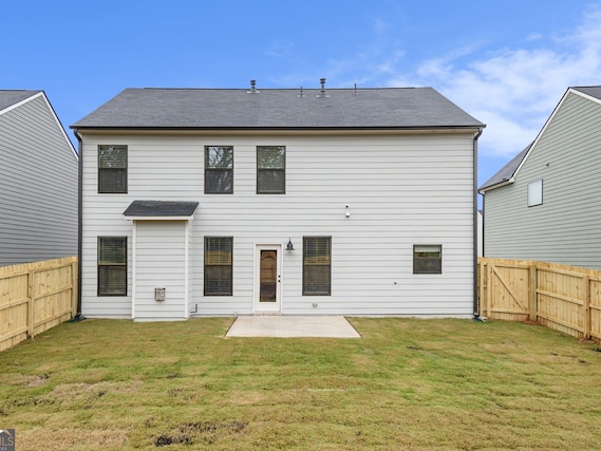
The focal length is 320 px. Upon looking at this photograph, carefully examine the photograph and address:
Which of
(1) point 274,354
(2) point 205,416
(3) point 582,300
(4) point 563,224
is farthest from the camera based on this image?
(4) point 563,224

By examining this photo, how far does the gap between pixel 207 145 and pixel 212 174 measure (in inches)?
32.7

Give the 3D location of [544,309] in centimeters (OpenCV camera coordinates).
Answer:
(621, 215, 852)

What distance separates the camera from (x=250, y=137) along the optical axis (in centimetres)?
890

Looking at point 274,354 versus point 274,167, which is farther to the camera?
point 274,167

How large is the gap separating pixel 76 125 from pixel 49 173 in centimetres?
574

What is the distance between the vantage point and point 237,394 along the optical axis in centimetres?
412

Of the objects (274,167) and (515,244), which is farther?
(515,244)

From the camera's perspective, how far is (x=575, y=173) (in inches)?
424

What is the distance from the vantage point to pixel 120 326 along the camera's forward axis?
7.57m

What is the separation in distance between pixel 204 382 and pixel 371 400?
2.26 metres

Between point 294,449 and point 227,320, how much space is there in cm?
558

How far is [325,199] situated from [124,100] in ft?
24.0

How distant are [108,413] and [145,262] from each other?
5039 millimetres

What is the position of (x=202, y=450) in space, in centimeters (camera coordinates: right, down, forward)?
(-92, 210, 297)

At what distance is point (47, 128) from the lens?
12.4 meters

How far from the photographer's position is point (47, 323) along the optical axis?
7.11 m

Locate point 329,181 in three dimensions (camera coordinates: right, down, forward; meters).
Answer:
(0.78, -1.24, 8.99)

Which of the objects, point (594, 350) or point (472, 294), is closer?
point (594, 350)

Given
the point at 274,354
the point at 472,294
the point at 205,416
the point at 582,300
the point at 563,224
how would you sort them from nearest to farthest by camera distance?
the point at 205,416
the point at 274,354
the point at 582,300
the point at 472,294
the point at 563,224

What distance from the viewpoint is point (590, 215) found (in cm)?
1015

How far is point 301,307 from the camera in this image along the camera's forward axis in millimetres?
8840

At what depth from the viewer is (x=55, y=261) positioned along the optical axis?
757 centimetres
